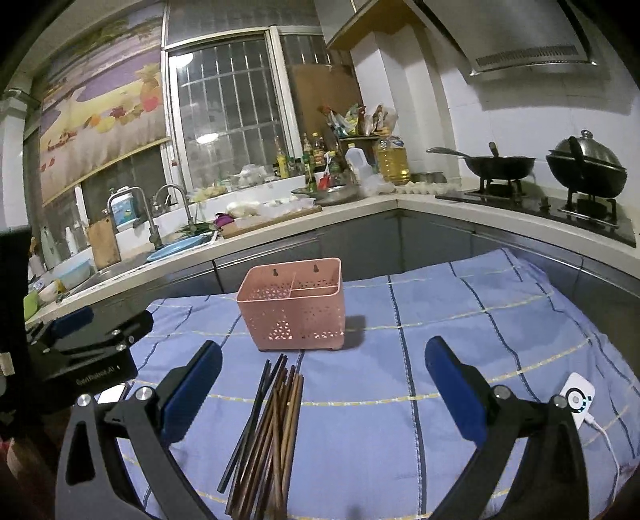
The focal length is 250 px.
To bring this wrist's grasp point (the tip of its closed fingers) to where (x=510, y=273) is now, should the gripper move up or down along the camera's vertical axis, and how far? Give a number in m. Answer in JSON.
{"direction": "up", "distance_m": 0.036}

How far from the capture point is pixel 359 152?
1156 mm

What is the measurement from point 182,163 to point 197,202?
30.8 cm

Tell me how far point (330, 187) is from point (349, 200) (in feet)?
0.765

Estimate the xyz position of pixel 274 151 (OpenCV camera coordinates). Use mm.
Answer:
(-307, -785, 1429)

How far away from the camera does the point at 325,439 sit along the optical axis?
9.48 inches

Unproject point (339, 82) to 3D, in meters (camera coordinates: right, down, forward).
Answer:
(0.117, -1.273, 1.271)

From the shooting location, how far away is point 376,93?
1.134 meters

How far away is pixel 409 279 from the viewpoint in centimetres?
54.5

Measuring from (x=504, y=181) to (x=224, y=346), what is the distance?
1.090 meters

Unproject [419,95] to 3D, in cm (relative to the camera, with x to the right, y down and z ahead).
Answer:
(54.4, -99.4, 102.7)

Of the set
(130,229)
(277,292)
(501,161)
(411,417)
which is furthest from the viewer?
(130,229)

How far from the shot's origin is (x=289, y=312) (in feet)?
1.173

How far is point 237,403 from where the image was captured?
0.302 metres

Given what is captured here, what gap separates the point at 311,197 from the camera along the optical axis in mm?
1082

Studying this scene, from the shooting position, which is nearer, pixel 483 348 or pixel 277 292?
pixel 483 348

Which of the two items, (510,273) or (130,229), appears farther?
(130,229)

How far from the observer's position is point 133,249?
41.39 inches

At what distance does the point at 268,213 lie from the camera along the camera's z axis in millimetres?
976

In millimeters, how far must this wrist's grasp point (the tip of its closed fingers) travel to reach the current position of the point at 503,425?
98

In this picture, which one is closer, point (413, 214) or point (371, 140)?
point (413, 214)

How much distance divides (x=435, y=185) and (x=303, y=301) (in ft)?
2.999

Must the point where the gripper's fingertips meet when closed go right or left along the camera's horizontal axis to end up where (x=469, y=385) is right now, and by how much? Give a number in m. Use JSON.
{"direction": "right", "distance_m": 0.053}

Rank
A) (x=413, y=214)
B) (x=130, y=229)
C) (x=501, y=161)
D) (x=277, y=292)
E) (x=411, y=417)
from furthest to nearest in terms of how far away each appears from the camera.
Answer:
(x=130, y=229), (x=413, y=214), (x=501, y=161), (x=277, y=292), (x=411, y=417)

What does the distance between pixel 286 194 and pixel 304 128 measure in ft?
1.473

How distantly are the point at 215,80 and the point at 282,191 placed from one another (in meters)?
0.953

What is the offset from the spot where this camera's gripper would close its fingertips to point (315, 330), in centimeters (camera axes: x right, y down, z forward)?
(-1.0, 5.0, 24.0)
